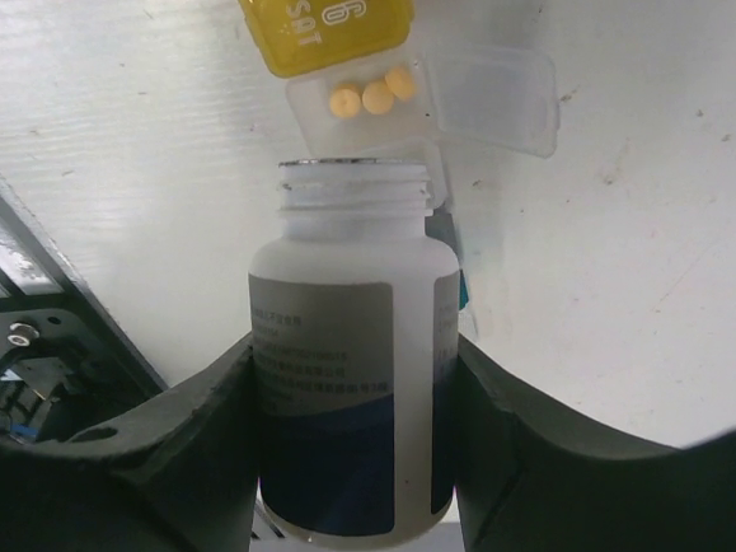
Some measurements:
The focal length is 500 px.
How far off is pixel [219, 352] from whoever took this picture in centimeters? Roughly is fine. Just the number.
28
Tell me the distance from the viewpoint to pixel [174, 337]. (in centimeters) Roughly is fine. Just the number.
27
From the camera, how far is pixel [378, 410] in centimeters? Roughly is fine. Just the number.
10
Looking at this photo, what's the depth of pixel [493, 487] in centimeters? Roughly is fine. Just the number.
9
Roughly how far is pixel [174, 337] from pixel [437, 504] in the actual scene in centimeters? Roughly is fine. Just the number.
19
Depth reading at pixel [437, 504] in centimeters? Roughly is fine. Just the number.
12
